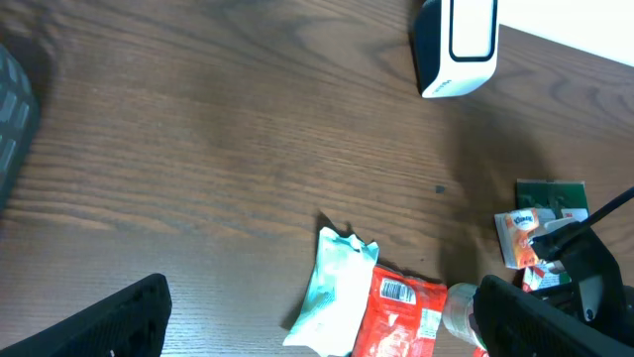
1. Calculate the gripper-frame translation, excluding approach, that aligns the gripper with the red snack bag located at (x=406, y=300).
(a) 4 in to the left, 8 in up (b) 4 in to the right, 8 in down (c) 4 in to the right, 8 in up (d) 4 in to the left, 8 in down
b
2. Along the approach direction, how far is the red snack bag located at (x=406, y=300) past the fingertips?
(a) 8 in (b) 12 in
a
